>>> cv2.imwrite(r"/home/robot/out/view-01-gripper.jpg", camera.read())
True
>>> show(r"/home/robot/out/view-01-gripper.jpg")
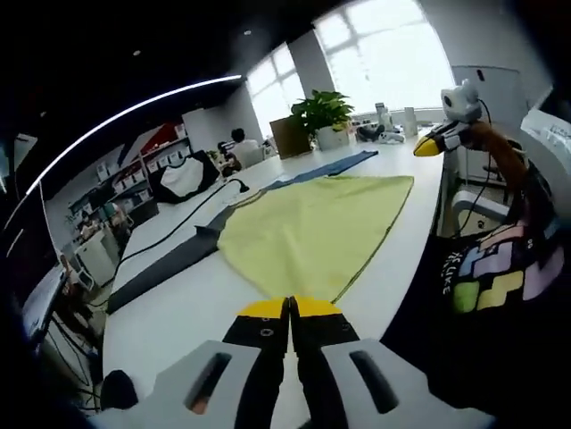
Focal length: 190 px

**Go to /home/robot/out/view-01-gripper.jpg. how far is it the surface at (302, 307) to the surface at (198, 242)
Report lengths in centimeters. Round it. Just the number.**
36

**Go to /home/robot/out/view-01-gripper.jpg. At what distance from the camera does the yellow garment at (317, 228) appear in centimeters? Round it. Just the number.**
30

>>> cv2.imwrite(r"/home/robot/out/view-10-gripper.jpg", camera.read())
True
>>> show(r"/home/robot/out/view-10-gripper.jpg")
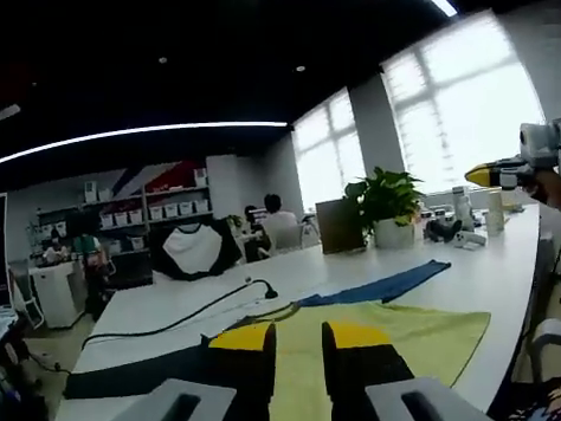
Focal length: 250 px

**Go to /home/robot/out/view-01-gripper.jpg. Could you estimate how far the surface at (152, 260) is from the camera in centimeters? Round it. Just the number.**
37

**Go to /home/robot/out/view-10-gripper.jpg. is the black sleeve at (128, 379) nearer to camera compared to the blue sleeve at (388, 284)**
Yes.

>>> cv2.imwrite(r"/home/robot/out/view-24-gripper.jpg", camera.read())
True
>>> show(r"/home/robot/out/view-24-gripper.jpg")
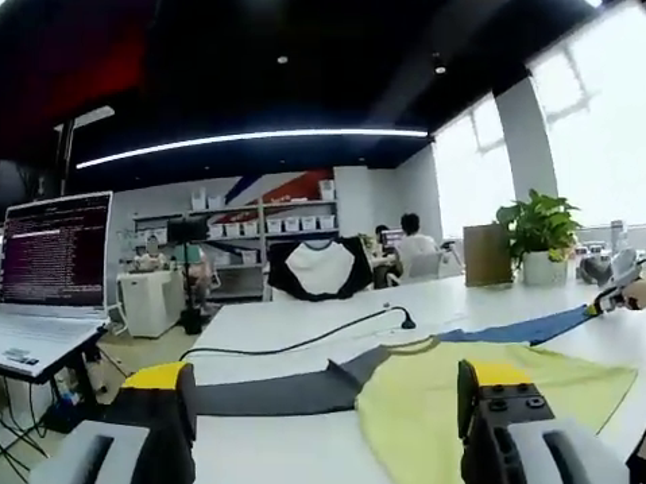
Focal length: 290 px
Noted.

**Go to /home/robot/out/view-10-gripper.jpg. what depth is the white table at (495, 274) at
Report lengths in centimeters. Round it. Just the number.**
42

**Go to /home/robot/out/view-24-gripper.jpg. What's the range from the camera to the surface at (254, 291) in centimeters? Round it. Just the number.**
523

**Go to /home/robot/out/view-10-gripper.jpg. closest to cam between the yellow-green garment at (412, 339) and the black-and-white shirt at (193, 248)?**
yellow-green garment

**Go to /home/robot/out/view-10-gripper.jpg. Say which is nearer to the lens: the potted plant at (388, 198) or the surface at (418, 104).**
potted plant at (388, 198)

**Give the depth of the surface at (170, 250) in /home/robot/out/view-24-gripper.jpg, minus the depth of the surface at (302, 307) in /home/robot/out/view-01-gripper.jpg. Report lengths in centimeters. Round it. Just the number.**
443

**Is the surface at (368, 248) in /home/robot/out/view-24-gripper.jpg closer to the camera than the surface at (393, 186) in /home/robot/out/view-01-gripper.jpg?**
No.

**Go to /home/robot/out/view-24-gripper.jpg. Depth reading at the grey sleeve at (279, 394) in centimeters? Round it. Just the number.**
39

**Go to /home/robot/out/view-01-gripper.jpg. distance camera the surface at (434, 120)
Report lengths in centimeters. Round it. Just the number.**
155

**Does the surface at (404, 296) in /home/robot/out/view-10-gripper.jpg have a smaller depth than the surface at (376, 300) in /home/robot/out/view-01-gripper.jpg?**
No.

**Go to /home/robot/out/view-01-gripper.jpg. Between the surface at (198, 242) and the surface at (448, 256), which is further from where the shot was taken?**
surface at (198, 242)

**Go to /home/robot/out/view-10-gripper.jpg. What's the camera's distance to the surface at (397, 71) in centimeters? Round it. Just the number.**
246

